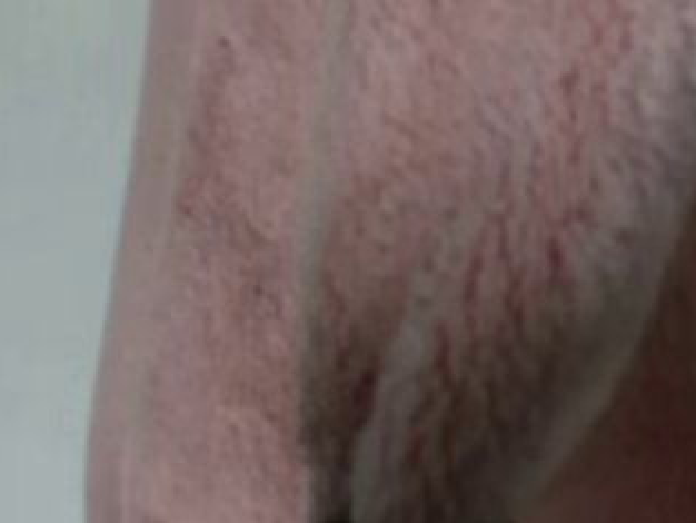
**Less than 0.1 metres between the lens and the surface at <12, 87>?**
no

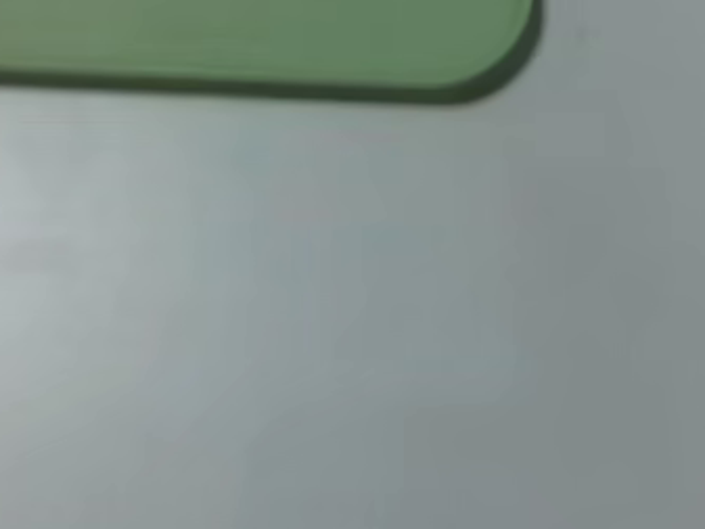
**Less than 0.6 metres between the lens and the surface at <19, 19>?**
yes

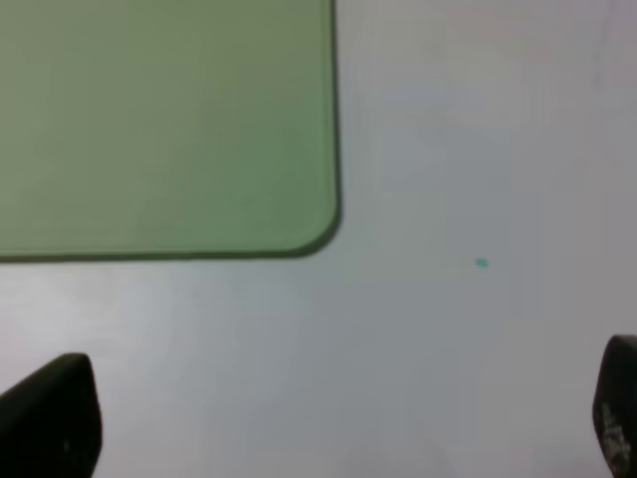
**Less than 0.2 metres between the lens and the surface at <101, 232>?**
no

